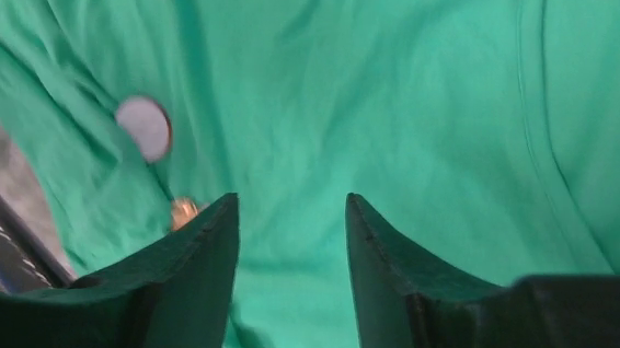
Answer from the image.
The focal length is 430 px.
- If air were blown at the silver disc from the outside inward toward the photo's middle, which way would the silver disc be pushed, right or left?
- right
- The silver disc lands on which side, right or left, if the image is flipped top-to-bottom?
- left
